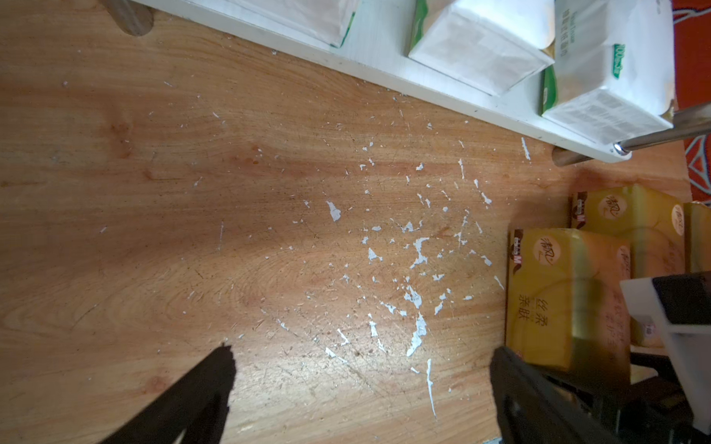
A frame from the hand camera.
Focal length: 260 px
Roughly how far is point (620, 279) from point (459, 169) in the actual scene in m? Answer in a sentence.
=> The distance from point (620, 279) to point (459, 169) is 0.174 m.
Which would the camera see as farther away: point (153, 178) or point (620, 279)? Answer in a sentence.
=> Depth comparison of point (153, 178) and point (620, 279): the farther is point (620, 279).
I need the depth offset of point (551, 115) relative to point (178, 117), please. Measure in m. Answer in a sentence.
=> Compared with point (178, 117), point (551, 115) is farther from the lens by 0.030 m.
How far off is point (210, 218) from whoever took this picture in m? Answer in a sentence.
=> Point (210, 218) has a depth from the camera of 0.202 m.
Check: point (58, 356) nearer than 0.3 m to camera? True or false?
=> True.
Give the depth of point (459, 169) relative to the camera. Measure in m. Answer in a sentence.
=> The estimated depth of point (459, 169) from the camera is 0.280 m.
